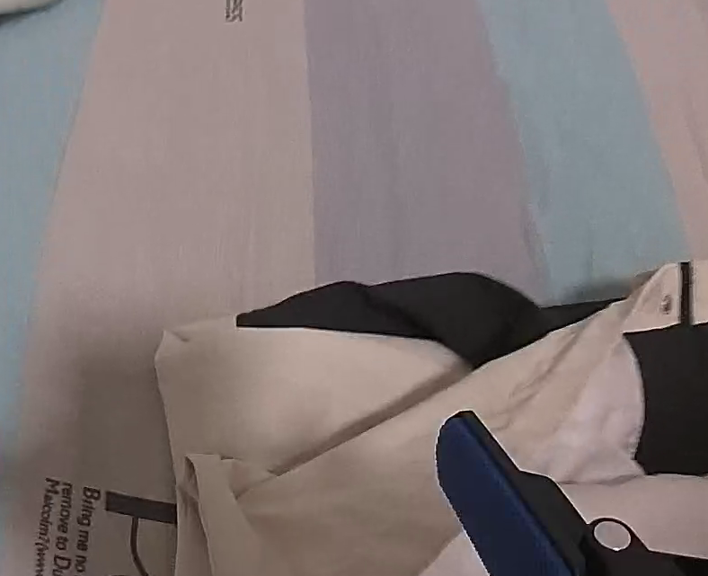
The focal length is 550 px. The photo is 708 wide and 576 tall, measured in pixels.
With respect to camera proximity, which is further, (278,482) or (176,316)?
(176,316)

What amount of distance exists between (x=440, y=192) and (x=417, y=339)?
11.6 cm

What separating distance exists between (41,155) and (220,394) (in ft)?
0.617

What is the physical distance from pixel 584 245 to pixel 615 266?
0.087ft

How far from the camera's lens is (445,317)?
25.2cm

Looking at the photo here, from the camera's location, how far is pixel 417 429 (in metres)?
0.210

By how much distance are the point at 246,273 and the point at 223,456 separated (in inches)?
4.02

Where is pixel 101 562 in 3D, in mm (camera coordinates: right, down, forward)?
(-108, 129, 211)

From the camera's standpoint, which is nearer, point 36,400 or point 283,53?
point 36,400

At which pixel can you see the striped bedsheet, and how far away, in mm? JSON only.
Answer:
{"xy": [128, 179], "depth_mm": 287}

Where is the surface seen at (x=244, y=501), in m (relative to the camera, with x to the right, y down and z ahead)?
(-0.039, 0.084, 0.201)

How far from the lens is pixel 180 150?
0.987 ft

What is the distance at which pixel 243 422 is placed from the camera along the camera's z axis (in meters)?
0.218

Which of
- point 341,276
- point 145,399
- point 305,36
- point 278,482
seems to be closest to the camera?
point 278,482

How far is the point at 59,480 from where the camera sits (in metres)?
0.221

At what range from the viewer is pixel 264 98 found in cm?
32.5

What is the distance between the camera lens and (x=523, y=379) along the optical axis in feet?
0.733

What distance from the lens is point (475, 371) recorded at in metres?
0.223
